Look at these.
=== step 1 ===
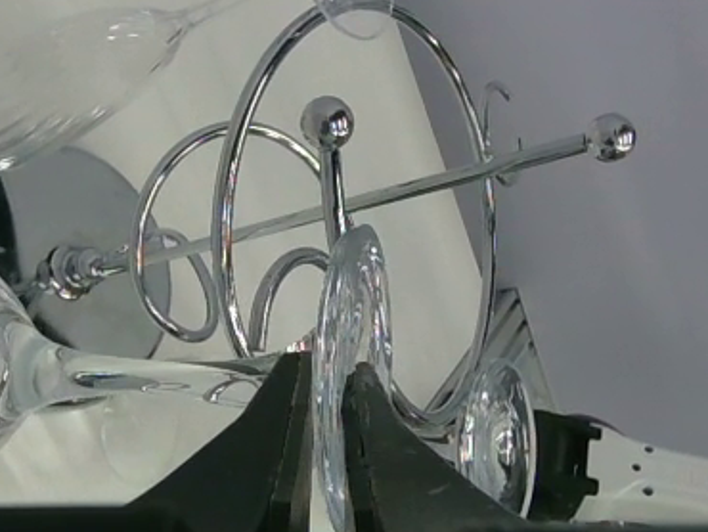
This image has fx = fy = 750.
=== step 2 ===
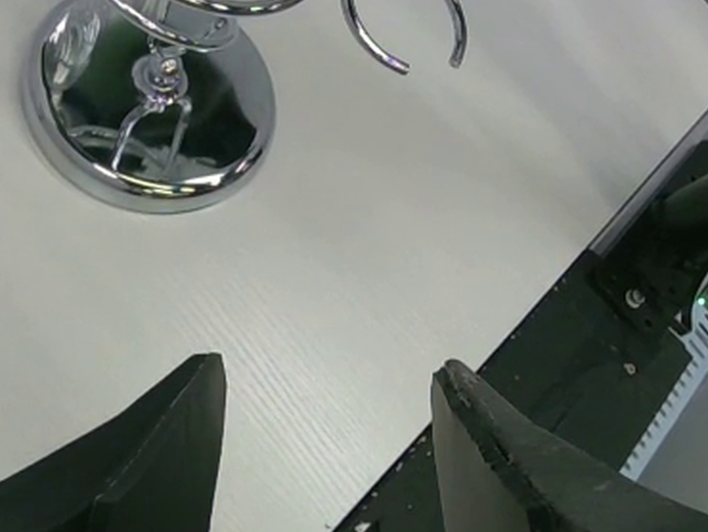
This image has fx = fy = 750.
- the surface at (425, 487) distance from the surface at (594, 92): 0.353 m
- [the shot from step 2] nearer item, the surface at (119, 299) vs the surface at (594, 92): the surface at (119, 299)
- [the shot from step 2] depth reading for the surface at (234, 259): 0.435 m
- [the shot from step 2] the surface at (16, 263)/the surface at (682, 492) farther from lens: the surface at (682, 492)
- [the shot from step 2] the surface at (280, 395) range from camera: 0.420 m
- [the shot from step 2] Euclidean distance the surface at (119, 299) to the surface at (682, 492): 0.395 m
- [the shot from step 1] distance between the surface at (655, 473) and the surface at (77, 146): 0.476 m
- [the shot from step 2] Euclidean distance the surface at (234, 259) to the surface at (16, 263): 0.119 m
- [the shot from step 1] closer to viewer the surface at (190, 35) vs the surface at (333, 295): the surface at (333, 295)
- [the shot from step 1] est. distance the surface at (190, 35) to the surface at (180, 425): 0.267 m
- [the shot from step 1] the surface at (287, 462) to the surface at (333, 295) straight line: 0.065 m
